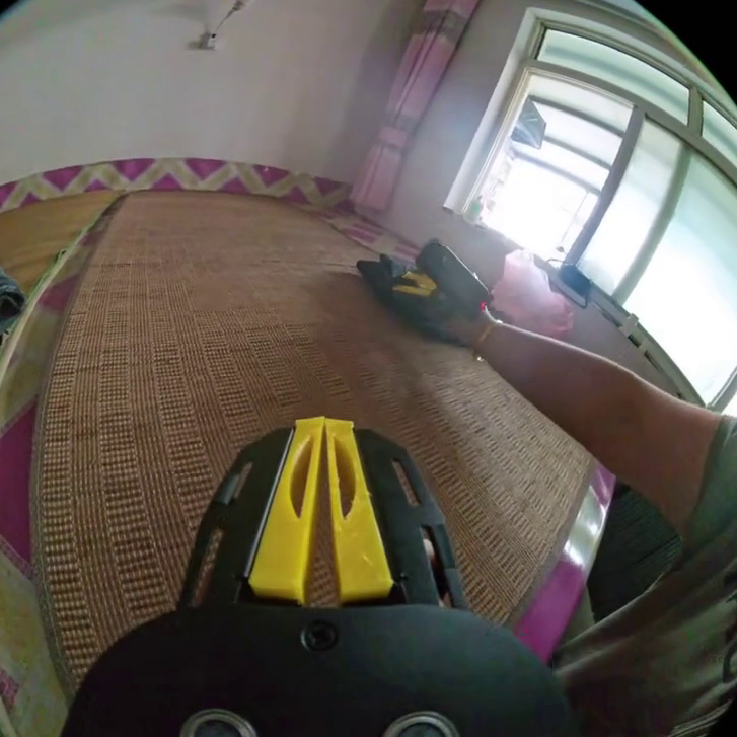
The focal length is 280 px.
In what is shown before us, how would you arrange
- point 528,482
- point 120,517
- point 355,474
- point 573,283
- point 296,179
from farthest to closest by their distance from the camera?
point 296,179, point 573,283, point 528,482, point 120,517, point 355,474

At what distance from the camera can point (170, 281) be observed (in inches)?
16.97

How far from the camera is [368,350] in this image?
18.58 inches

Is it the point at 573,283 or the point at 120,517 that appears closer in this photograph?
the point at 120,517

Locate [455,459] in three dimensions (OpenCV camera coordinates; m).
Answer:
(0.116, 0.115, 0.353)

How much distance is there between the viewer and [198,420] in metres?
0.246

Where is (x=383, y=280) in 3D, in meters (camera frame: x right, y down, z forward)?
(0.040, -0.218, 0.701)

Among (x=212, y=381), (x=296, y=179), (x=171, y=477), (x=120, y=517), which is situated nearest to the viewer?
(x=120, y=517)

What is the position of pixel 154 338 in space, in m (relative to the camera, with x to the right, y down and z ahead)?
(-0.274, -0.050, 0.307)

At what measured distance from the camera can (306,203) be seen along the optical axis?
5.666 feet

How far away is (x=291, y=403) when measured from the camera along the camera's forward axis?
31.3cm

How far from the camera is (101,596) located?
0.094 metres

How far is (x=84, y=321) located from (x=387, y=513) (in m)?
0.461

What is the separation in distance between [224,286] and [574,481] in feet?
2.446

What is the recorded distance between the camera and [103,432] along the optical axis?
188mm

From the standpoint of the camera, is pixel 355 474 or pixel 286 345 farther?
pixel 286 345

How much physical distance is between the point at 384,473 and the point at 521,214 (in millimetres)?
1755

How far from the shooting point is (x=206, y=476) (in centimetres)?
20.6

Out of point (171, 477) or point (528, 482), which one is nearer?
point (171, 477)

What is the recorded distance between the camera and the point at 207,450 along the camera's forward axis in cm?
22.5

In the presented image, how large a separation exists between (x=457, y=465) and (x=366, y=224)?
5.452ft

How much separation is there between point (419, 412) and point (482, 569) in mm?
220

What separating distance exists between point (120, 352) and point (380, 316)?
46.8 centimetres
